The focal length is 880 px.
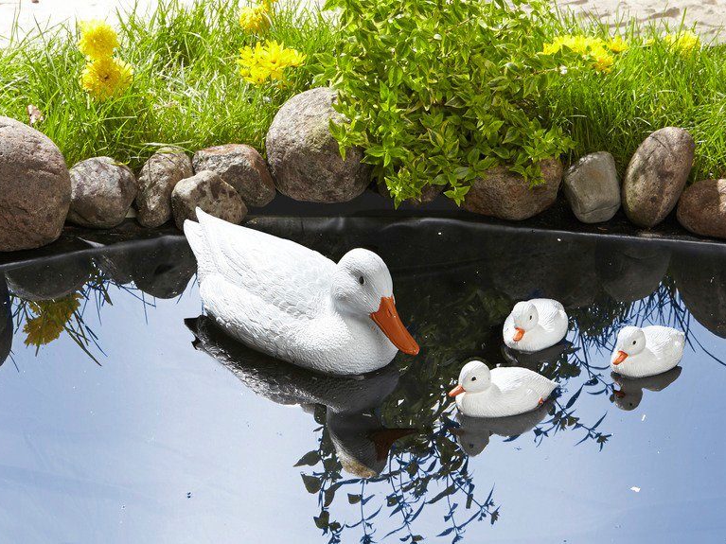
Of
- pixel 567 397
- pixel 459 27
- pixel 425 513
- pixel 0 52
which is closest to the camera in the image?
pixel 425 513

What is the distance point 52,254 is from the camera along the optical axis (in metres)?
4.45

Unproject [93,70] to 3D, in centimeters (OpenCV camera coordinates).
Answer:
(-140, -104, 462)

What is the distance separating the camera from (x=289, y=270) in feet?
11.9

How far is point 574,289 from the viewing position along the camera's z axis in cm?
418

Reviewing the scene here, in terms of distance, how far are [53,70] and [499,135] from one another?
249 centimetres

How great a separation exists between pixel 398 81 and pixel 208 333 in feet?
4.85

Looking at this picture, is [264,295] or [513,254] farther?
[513,254]

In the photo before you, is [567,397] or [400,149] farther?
[400,149]

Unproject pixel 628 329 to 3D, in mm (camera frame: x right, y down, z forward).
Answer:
(1063, 232, 3491)

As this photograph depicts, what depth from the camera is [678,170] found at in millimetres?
4446

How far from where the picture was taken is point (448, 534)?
2847mm

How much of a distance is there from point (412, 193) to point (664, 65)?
1674mm

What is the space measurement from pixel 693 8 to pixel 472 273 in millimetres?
3424

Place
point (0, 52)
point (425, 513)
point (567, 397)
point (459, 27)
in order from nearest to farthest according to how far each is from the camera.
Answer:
point (425, 513) → point (567, 397) → point (459, 27) → point (0, 52)

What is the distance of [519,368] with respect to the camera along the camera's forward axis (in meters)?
3.37

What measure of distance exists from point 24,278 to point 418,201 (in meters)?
2.02

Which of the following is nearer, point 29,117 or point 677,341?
point 677,341

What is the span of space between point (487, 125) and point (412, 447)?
1.83 metres

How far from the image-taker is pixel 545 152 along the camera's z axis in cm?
441

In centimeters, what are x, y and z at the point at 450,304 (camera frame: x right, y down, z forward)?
(40, 15, 405)

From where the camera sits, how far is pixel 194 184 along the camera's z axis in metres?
4.53

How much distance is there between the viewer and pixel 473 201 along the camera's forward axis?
15.6 feet
